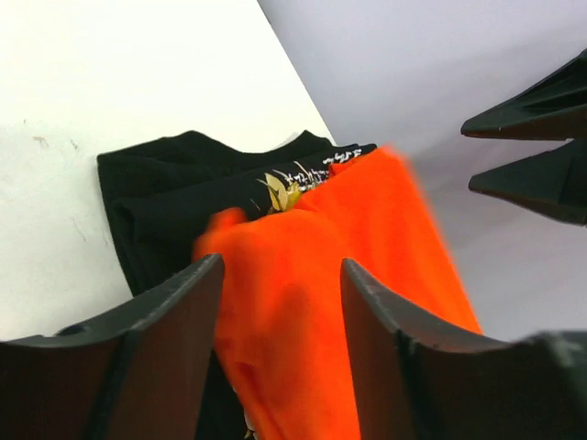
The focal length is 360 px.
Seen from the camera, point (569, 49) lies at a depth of 0.278 meters.
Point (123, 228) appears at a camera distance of 0.185 meters.
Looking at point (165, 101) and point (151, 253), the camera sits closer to point (151, 253).
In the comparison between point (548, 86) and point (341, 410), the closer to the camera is point (341, 410).
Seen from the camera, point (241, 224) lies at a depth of 0.210 meters.
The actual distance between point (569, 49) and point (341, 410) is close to 0.314 meters.
